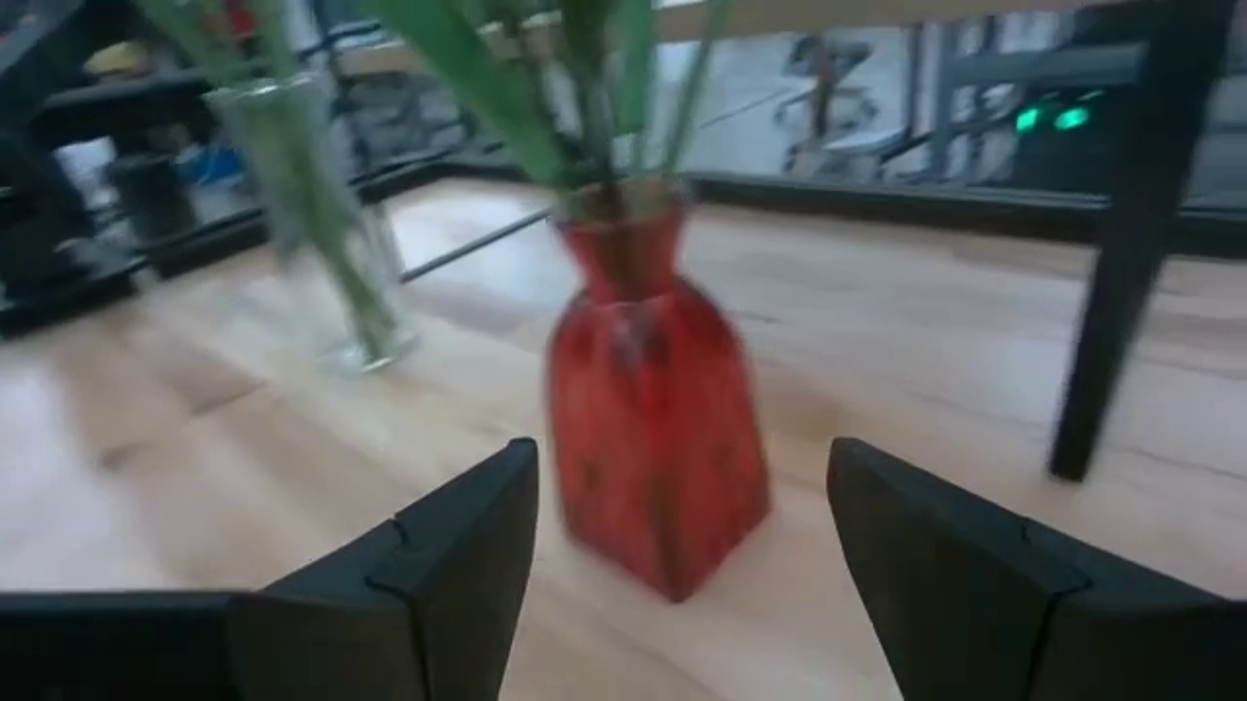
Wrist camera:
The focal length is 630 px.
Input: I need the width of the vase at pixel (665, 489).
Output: ~5.8 centimetres
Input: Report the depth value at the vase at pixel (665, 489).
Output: ~16.8 centimetres
